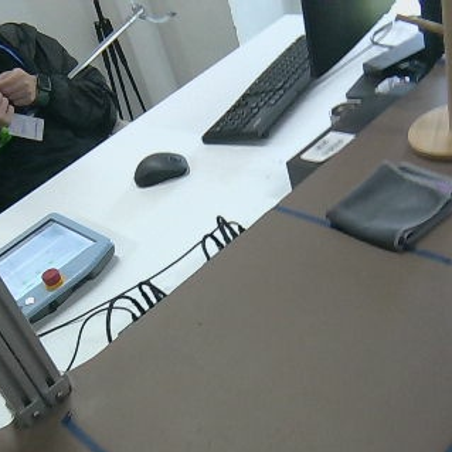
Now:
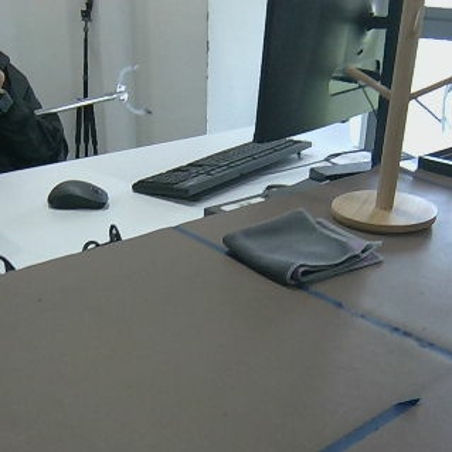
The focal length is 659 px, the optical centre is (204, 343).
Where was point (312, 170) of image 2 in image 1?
[365, 65]
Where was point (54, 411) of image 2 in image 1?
[257, 432]
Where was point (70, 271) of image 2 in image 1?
[210, 285]
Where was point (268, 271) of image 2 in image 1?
[374, 239]
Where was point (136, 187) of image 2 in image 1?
[206, 139]
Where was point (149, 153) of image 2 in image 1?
[201, 89]
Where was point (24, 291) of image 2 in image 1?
[184, 317]
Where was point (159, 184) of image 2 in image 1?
[227, 132]
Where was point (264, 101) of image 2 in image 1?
[313, 42]
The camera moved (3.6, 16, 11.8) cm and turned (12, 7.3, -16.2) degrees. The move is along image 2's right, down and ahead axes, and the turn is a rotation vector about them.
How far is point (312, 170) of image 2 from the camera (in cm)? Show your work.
Same point in image 1: (365, 65)
Lens distortion: small
Corrected for the turn = (365, 65) rotated by (-12, -7.3, 16.2) degrees = (319, 259)
Parallax in y = 259 − 170 = 89 px
Pixels from centre = 259 − 343 = -84 px
Depth = (focal length × move down − pixels from centre × move ahead) / parallax = (659 × 16 − (-84) × 11.8) / 89 = (10544 − (-991.2)) / 89 = 11535.2 / 89 = 129.6 cm
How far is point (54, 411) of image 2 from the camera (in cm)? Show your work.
Same point in image 1: (257, 432)
Lens distortion: small
Corrected for the turn = (257, 432) rotated by (-12, -7.3, 16.2) degrees = (126, 577)
Parallax in y = 577 − 411 = 166 px
Pixels from centre = 577 − 343 = 234 px
Depth = (focal length × move down − pixels from centre × move ahead) / parallax = (659 × 16 − 234 × 11.8) / 166 = (10544 − 2761.2) / 166 = 7782.8 / 166 = 46.9 cm
